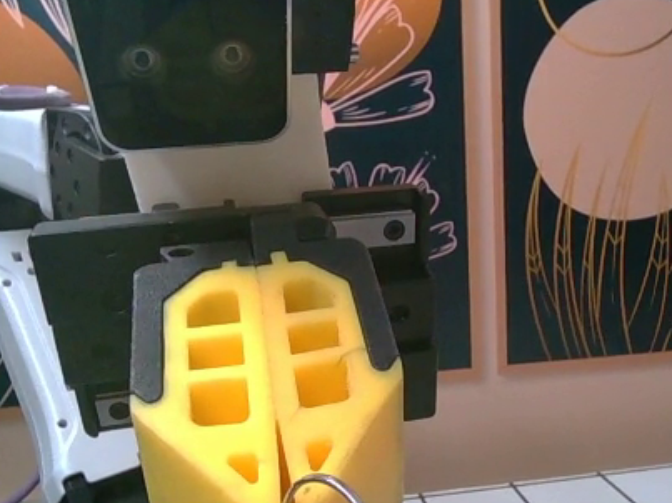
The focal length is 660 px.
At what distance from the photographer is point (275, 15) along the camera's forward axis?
0.142 meters

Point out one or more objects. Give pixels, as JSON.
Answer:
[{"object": "wire ring", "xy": [324, 477]}]

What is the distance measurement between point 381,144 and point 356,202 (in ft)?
1.809

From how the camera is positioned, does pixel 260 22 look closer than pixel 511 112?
Yes

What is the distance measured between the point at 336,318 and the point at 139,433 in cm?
4.4

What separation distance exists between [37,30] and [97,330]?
0.624 metres

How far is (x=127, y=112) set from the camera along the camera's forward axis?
153 mm

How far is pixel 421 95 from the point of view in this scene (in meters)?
0.725

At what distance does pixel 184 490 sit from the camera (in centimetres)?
11.1

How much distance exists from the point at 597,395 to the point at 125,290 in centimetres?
72.0

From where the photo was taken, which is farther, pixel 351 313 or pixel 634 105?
pixel 634 105

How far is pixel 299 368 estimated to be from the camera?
124mm

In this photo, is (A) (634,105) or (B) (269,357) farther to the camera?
(A) (634,105)

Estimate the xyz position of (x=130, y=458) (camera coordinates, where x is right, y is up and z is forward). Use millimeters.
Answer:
(-129, -131, 409)

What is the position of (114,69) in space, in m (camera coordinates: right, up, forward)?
(-0.047, 0.038, 0.145)

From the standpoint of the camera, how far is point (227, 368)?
0.404 ft

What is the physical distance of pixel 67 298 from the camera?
6.31 inches

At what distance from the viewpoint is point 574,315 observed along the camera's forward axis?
759 mm
